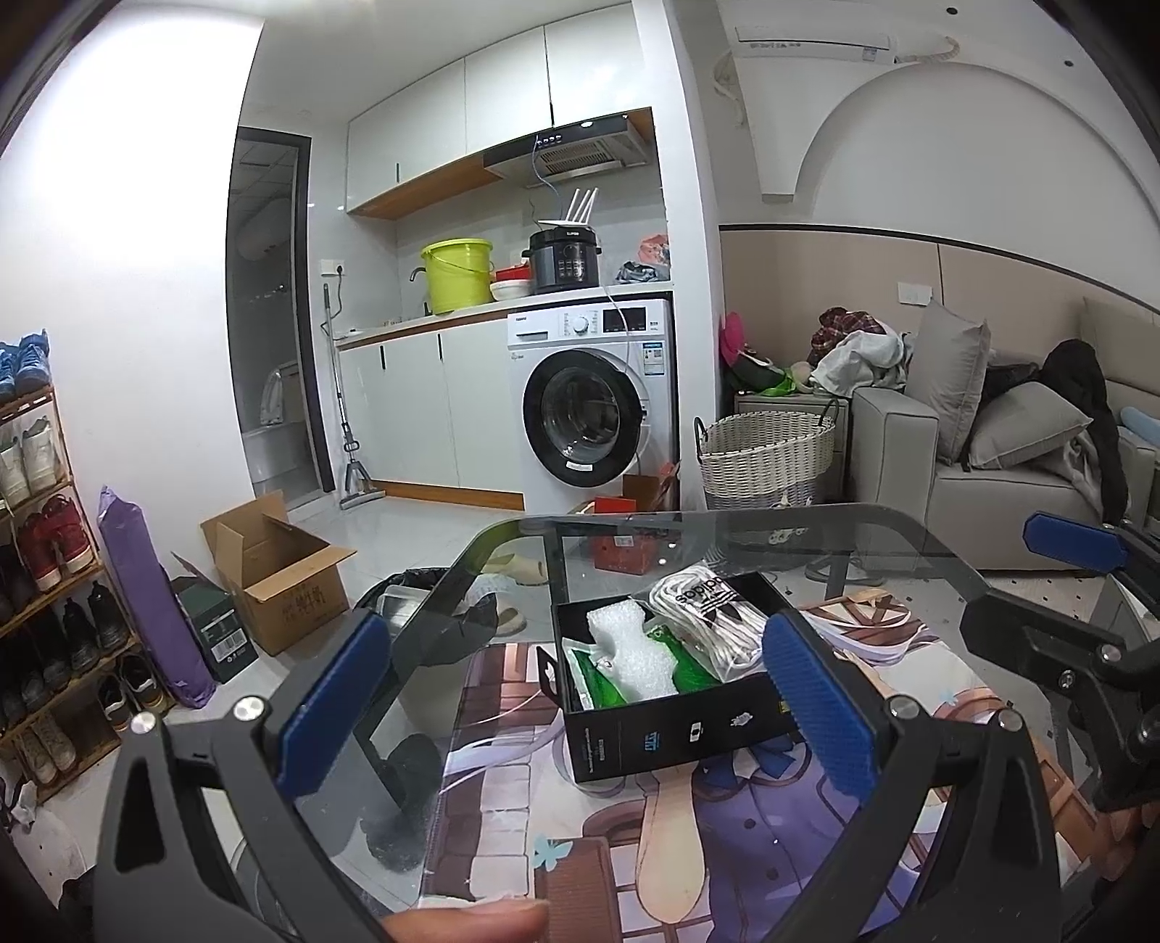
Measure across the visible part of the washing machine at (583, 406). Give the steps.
Actual size: about 57.4 cm
Endpoints: (516, 411), (675, 400)
Size in the image = sqrt((675 - 516)^2 + (411 - 400)^2) = 159 px
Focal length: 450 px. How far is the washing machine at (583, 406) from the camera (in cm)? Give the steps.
Distance = focal length * actual size / size in the image = 450 * 57.4 / 159 = 162.5 cm
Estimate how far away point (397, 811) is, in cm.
21.8
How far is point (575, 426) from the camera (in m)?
1.62
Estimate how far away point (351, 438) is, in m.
2.17
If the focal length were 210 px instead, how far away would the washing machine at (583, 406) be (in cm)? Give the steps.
Distance = focal length * actual size / size in the image = 210 * 57.4 / 159 = 75.8 cm
